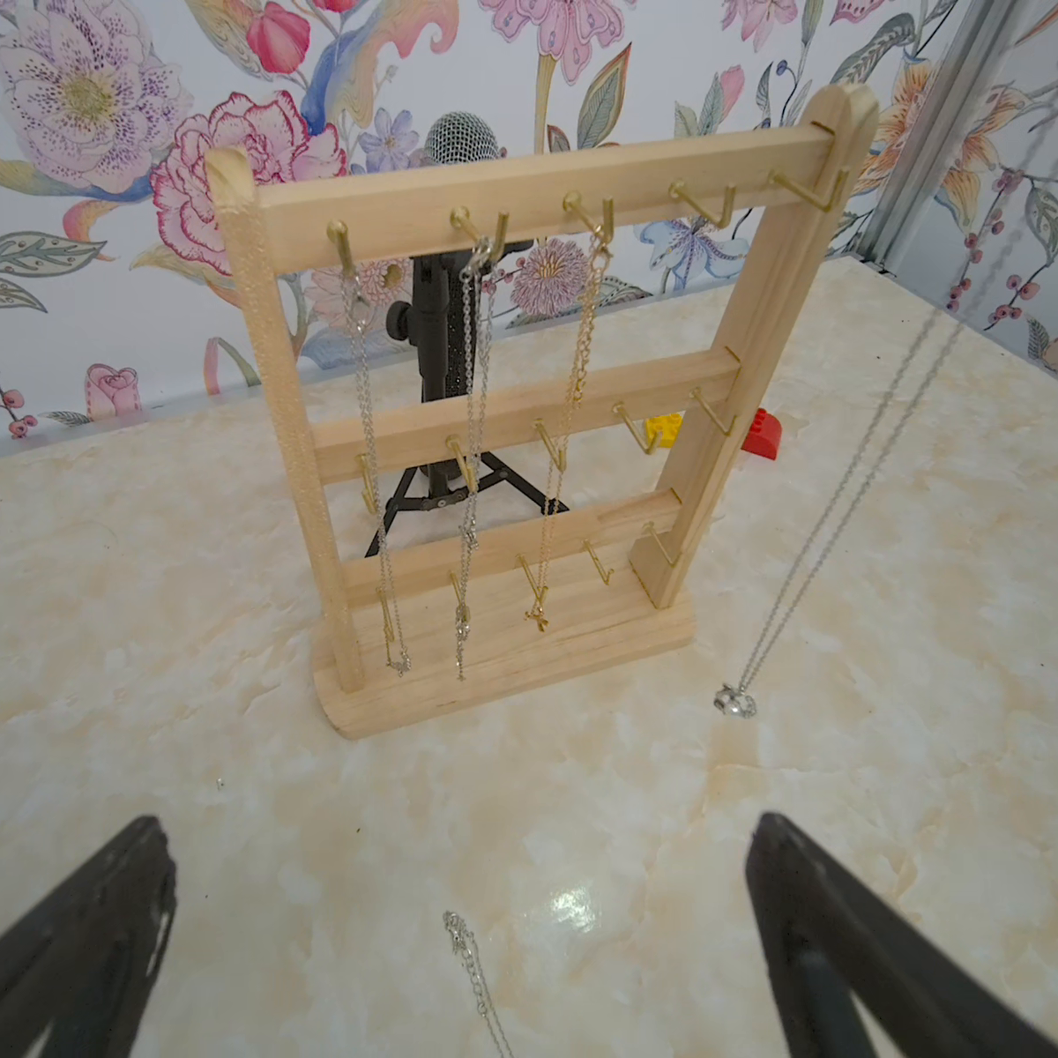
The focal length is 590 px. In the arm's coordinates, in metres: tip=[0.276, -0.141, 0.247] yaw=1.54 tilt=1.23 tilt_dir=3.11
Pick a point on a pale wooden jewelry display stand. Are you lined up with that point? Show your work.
Pale wooden jewelry display stand: pixel (790, 170)
Spot straight below the gripper: (461, 1023)
Gap right in the image: about 0.118 m
Gap up in the image: about 0.201 m
Image right, in the arm's axes = (cos(yaw), sin(yaw)) = (cos(1.54), sin(1.54)) = (0.031, 1.000)
Image up, in the arm's axes = (-sin(yaw), cos(yaw)) = (-1.000, 0.031)
Move = gap right * image right + gap up * image up = 0.118 * (0.031, 1.000) + 0.201 * (-1.000, 0.031) = (-0.197, 0.124) m
Target = tip + move = (0.276, -0.141) + (-0.197, 0.124) = (0.079, -0.017) m
Distance to move = sqrt((-0.197)^2 + 0.124^2) = 0.233 m
Lined up (within 0.02 m)? 0.233 >= 0.02, so no
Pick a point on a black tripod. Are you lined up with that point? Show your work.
Black tripod: pixel (426, 321)
Spot straight below the gripper: (461, 1023)
Gap right in the image: about -0.020 m
Gap up in the image: about 0.286 m
Image right, in the arm's axes = (cos(yaw), sin(yaw)) = (cos(1.54), sin(1.54)) = (0.031, 1.000)
Image up, in the arm's axes = (-sin(yaw), cos(yaw)) = (-1.000, 0.031)
Move = gap right * image right + gap up * image up = -0.020 * (0.031, 1.000) + 0.286 * (-1.000, 0.031) = (-0.287, -0.011) m
Target = tip + move = (0.276, -0.141) + (-0.287, -0.011) = (-0.011, -0.152) m
Distance to move = sqrt((-0.287)^2 + (-0.011)^2) = 0.287 m
Lined up (within 0.02 m)? 0.287 >= 0.02, so no
